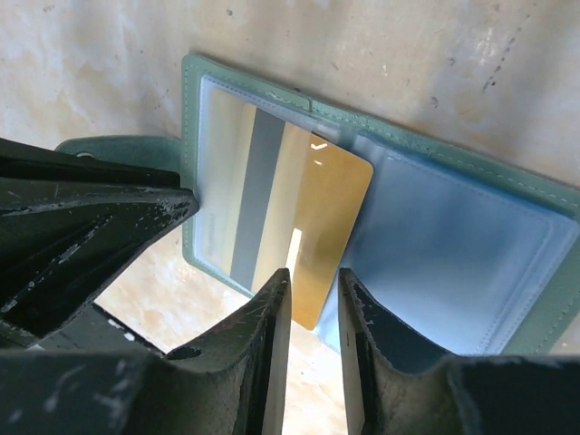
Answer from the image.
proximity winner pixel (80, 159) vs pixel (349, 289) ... pixel (349, 289)
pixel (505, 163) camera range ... 11.0 cm
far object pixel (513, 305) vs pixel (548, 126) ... pixel (513, 305)
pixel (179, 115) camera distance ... 17.4 cm
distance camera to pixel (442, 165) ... 11.9 cm
